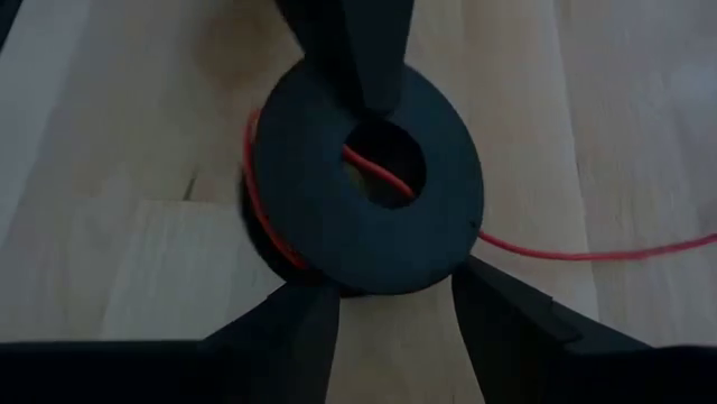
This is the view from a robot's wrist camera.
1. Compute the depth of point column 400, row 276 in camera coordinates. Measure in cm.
9 centimeters.
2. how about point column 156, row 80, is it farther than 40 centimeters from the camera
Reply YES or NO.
NO.
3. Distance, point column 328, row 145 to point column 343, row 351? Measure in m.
0.07 meters.
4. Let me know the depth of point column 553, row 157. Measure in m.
0.15 meters.
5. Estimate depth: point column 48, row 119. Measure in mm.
151 millimeters.
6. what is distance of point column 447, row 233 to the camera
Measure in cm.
10 centimeters.
